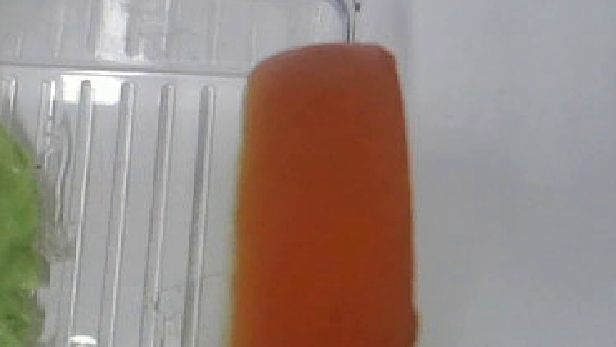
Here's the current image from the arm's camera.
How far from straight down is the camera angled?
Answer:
around 11°
